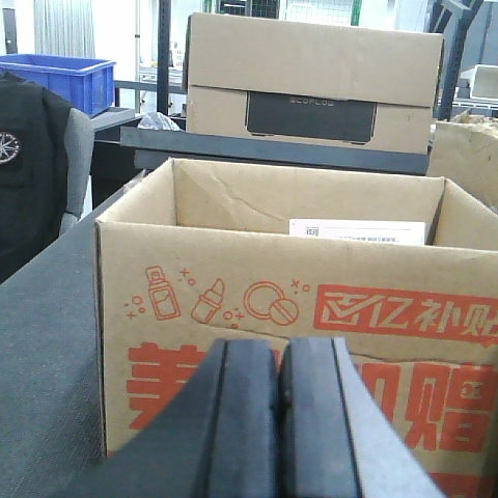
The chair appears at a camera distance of 117.2 cm.
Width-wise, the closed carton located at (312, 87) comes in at 20.1 cm.
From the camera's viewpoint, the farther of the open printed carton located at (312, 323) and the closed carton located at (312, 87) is the closed carton.
